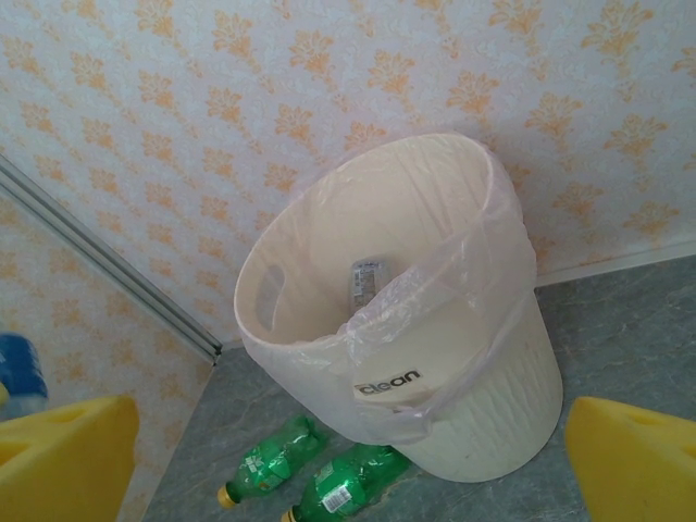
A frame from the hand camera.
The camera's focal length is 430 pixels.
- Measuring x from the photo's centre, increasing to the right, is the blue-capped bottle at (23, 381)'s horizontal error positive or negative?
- negative
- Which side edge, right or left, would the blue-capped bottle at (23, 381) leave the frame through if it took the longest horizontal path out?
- right
